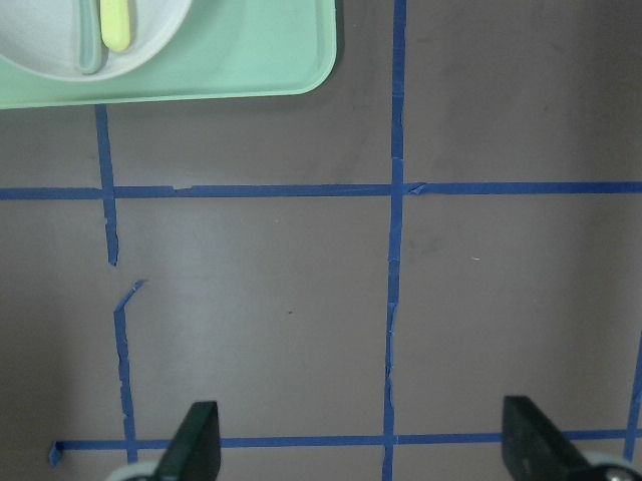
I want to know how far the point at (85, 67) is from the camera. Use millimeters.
~368 millimeters.
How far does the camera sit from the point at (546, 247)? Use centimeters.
~41.1 centimeters.
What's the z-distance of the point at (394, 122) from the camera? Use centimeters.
~38.5 centimeters.
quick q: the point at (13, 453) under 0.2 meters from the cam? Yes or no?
No.
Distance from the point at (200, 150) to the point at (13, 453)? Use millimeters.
~341 millimeters.
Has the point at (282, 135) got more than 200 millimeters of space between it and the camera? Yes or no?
Yes.
